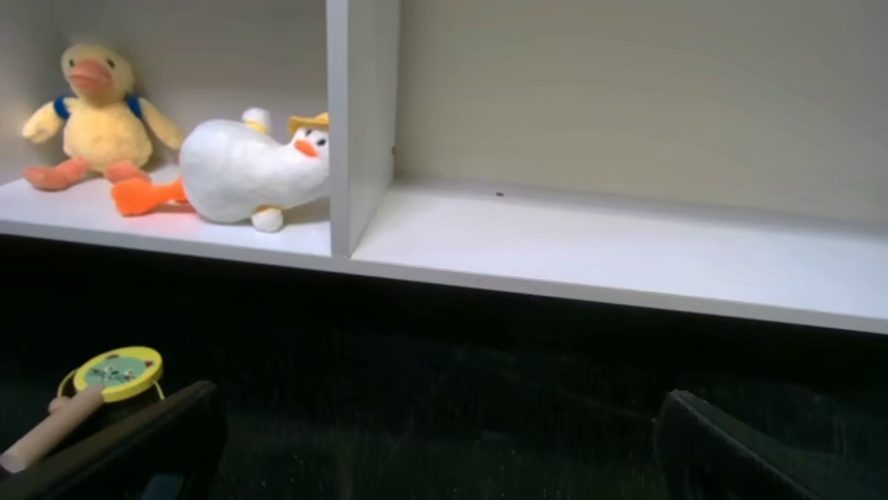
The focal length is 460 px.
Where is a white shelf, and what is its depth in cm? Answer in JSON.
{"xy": [597, 250], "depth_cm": 36.2}
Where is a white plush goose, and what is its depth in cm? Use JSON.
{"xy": [250, 170], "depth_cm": 30.8}
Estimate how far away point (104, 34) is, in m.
0.419
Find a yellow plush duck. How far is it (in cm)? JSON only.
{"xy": [95, 113], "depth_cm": 37.8}
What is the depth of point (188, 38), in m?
0.419
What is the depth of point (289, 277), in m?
0.415
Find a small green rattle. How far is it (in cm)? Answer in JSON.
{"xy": [92, 389], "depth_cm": 28.0}
